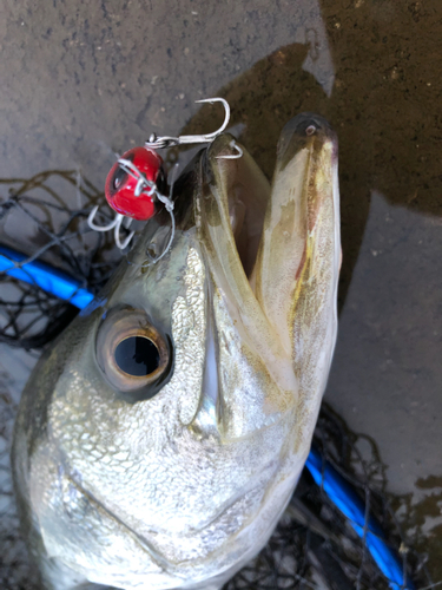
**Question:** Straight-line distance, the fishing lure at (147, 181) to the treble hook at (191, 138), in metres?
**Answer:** 0.020 metres.

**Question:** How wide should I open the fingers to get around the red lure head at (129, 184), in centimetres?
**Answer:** 1.5 centimetres.

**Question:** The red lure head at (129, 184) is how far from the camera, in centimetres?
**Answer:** 11.1 centimetres.

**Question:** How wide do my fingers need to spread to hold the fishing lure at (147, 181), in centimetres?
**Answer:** 1.7 centimetres.

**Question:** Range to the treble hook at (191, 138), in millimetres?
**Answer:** 124 millimetres.

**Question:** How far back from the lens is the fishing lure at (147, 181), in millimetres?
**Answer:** 111 millimetres.

